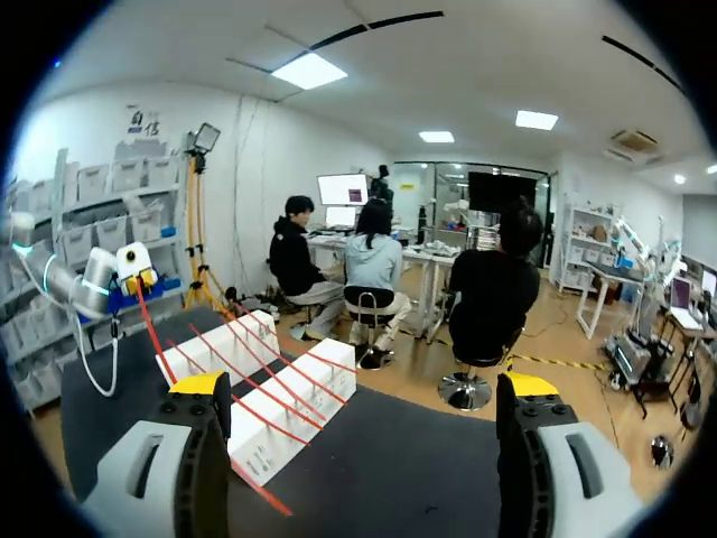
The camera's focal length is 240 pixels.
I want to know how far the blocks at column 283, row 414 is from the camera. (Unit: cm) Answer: 25.2 centimeters
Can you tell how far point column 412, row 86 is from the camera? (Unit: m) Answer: 2.130 meters
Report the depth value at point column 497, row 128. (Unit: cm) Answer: 287.3 centimeters
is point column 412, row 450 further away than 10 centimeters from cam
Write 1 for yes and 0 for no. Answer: 1
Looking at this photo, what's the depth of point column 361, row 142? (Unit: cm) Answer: 440.2 centimeters
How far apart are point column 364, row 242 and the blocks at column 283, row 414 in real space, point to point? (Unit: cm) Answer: 127.8 centimeters
